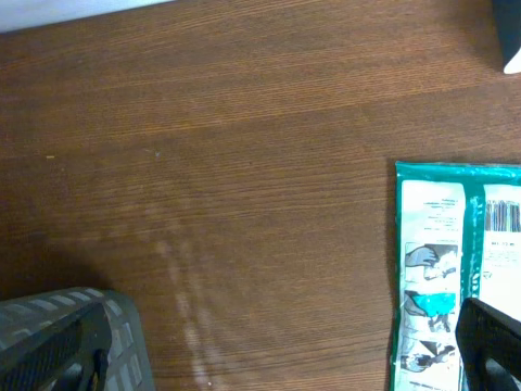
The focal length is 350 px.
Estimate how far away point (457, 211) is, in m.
0.345
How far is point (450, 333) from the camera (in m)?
0.341
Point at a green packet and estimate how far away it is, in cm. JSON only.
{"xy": [466, 202], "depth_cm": 34.5}
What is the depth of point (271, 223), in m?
0.377
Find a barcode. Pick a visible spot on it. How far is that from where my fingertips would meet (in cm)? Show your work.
Where the fingertips would meet: at (281, 321), depth: about 9.5 cm
Barcode: at (503, 218), depth: about 34.3 cm
Ahead = object depth - fingertip depth = 34.3 - 9.5 = 24.8 cm
Right of the fingertips: about 21.4 cm
Down from the fingertips: about -1.2 cm
Straight-line distance = sqrt(ahead^2 + right^2 + down^2) = sqrt(24.8^2 + 21.4^2 + (-1.2)^2) = 32.8 cm
